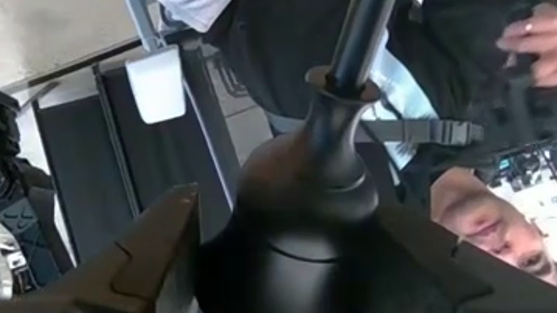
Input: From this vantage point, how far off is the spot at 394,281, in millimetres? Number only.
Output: 80
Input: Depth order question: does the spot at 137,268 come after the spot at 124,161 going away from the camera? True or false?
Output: false
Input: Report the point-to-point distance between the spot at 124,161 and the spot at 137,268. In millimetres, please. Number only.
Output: 1954
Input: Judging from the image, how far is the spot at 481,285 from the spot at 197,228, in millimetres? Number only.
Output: 49
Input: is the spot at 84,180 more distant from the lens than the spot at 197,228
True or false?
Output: true
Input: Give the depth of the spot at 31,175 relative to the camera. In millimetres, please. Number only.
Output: 584
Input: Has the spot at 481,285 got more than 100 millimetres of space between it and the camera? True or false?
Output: false
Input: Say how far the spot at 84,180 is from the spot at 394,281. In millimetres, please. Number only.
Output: 2044
